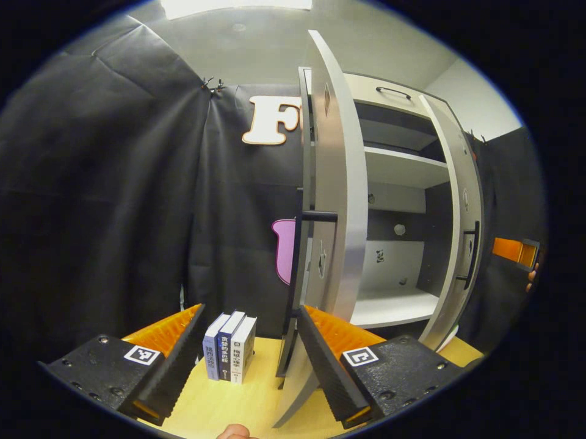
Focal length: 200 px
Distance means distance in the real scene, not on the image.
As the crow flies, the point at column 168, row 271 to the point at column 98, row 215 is 302 millimetres.
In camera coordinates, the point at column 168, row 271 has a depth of 478 millimetres.
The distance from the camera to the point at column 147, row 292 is 384 millimetres.
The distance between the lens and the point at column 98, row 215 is 246 millimetres.
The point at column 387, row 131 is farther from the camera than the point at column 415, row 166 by 109 millimetres.
